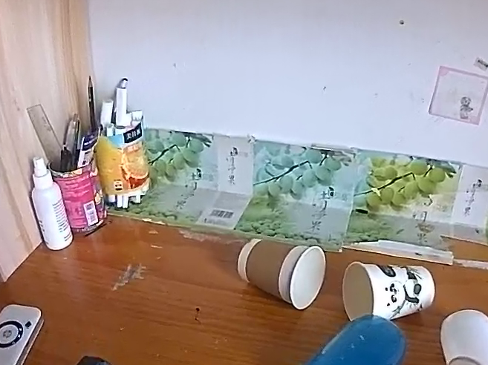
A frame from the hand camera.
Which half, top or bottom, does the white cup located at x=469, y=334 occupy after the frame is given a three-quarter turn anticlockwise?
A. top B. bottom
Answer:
B
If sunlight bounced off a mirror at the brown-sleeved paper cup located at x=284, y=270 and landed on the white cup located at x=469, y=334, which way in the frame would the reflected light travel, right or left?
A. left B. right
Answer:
B
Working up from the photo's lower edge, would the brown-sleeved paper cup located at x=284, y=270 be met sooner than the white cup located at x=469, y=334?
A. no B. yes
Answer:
A
